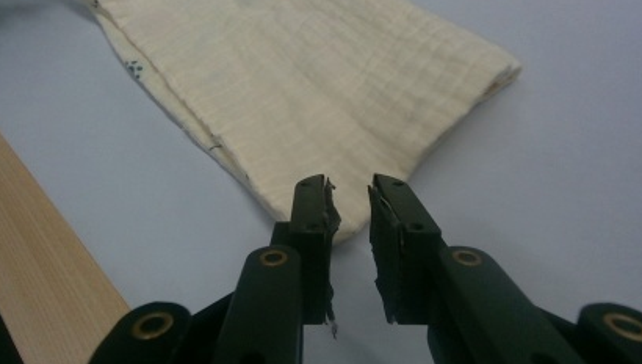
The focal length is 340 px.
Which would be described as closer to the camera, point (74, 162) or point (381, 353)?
point (381, 353)

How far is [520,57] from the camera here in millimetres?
179

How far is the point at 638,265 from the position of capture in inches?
4.85

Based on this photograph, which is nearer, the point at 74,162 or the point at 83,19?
the point at 74,162

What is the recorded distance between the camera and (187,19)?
0.236 metres

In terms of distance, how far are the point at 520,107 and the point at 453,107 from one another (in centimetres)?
3.5

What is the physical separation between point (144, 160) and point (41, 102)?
10.0 centimetres

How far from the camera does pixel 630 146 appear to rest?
146 millimetres

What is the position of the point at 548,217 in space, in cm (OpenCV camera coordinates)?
(9.2, 1.4, 13.6)

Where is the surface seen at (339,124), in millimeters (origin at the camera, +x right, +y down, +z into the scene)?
(9, -29, 171)

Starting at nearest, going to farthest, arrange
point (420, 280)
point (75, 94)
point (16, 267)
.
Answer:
point (420, 280), point (16, 267), point (75, 94)

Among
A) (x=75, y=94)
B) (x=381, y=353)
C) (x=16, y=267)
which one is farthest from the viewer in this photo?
(x=75, y=94)

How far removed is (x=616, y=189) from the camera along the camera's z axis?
13.8 cm

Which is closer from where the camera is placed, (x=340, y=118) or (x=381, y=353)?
(x=381, y=353)

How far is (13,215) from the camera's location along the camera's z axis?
0.580ft

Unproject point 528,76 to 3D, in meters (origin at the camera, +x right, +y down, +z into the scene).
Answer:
(0.106, -0.054, 0.173)

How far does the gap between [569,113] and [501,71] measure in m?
0.036

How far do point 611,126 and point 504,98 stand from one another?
0.046 metres

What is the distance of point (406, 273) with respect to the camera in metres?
0.075

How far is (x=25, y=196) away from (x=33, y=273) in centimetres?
4.8

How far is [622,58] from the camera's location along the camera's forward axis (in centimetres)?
16.9

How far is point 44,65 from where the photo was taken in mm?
235

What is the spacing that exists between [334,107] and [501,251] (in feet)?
0.336
